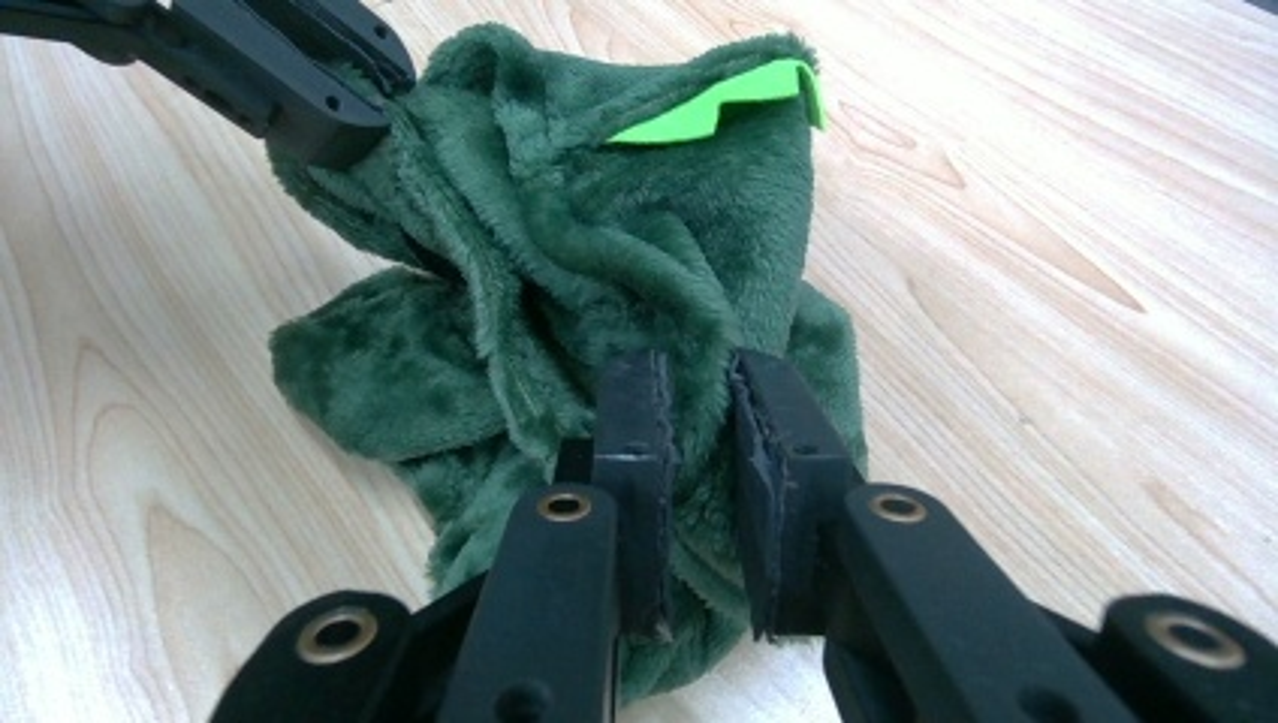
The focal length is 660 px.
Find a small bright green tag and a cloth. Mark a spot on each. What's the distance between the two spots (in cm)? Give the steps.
Small bright green tag: pixel (782, 79), depth ≈ 11.8 cm
Cloth: pixel (622, 245), depth ≈ 10.6 cm
Offset in the image plane ≈ 4.3 cm
Depth offset = 11.8 - 10.6 = 1.2 cm
Total distance = √(offset in the image plane² + depth offset²) = √(4.3² + 1.2²) = 4.5 cm
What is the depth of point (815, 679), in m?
0.16
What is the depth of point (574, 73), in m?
0.14
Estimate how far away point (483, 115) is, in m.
0.13
